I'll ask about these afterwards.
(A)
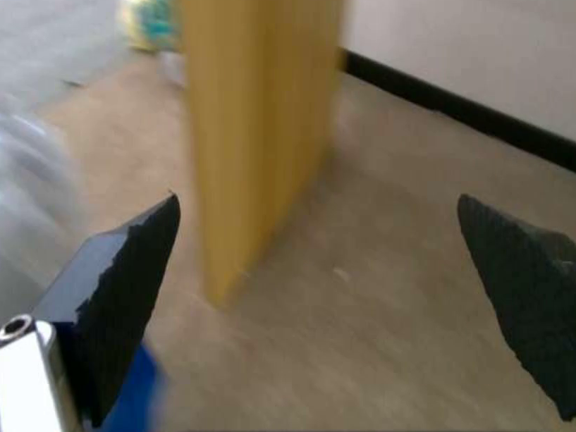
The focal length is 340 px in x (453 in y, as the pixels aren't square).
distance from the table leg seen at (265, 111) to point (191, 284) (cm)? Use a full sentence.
Measured point to point, the table leg seen at (265, 111) and point (191, 284) are 23.8 cm apart.
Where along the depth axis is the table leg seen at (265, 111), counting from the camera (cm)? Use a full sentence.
The picture puts the table leg seen at (265, 111) at a depth of 44.5 cm.
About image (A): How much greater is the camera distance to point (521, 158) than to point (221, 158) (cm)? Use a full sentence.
Relative to point (221, 158), point (521, 158) is further back by 38.3 cm.
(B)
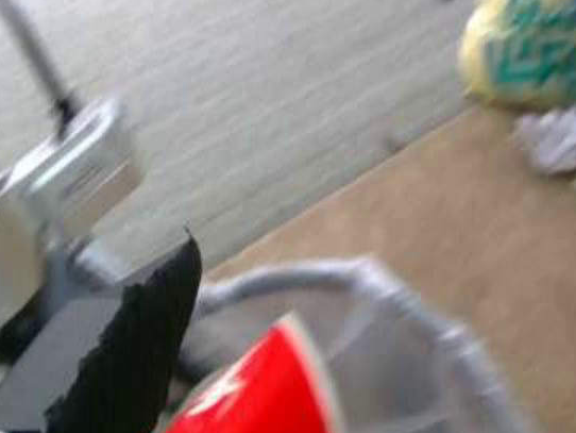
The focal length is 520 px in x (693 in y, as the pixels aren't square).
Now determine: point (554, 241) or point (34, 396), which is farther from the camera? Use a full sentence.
Of point (554, 241) and point (34, 396), the one sitting further away is point (554, 241).
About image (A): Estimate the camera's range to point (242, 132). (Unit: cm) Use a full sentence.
Point (242, 132) sits 41.0 cm from the camera.
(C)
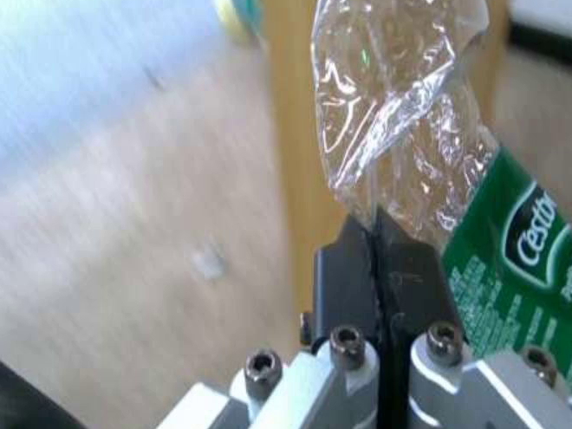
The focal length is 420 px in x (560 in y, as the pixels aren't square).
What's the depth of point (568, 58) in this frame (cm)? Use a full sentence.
The picture puts point (568, 58) at a depth of 69.3 cm.
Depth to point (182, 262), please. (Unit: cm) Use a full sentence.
Relative to the camera, point (182, 262) sits at a depth of 48.3 cm.
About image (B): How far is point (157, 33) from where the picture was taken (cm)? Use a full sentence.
Point (157, 33) lies at roughly 149.6 cm from the camera.
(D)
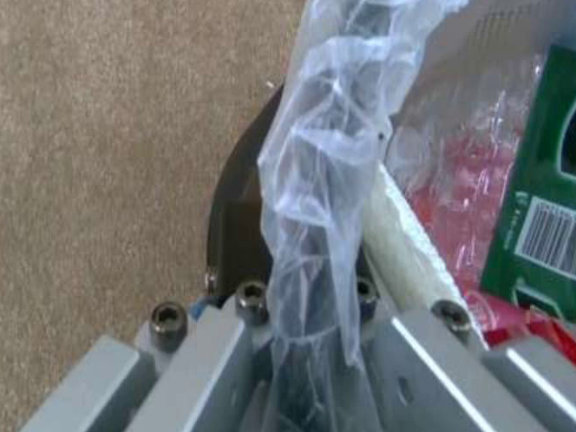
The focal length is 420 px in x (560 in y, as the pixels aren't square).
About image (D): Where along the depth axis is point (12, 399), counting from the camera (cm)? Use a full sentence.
Looking through the camera, point (12, 399) is about 30.9 cm away.
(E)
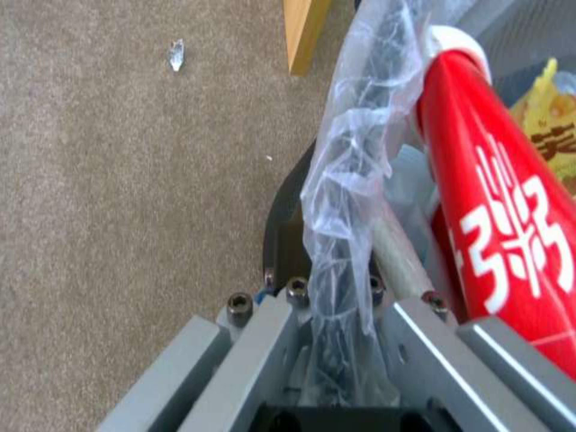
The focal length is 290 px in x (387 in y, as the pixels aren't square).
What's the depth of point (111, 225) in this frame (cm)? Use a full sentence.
Measured from the camera, point (111, 225) is 35.4 cm away.
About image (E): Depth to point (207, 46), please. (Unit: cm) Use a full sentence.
From the lens, point (207, 46) is about 42.4 cm away.
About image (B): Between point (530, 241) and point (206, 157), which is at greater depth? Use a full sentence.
Between point (530, 241) and point (206, 157), the greater distance from the camera belongs to point (206, 157).
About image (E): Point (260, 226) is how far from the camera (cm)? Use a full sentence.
From the lens, point (260, 226) is about 39.2 cm away.
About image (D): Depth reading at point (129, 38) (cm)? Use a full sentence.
The picture puts point (129, 38) at a depth of 39.9 cm.
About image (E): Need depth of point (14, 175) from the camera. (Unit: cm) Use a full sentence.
The camera sees point (14, 175) at a depth of 34.2 cm.
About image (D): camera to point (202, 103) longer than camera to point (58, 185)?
Yep.
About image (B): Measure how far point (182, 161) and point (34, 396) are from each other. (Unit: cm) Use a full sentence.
The direct distance between point (182, 161) and point (34, 396) works out to 100.8 cm.
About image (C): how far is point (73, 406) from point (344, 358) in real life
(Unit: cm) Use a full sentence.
A string stretched from point (344, 358) to point (73, 406) would measure 38.6 cm.
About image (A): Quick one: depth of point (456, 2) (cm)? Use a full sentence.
The estimated depth of point (456, 2) from the camera is 73.8 cm.
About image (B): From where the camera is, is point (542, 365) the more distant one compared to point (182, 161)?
Nope.
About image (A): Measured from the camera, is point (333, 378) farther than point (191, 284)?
Nope.
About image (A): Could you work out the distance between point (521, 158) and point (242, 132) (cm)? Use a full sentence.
The 3D distance between point (521, 158) and point (242, 132) comes to 69.6 cm.
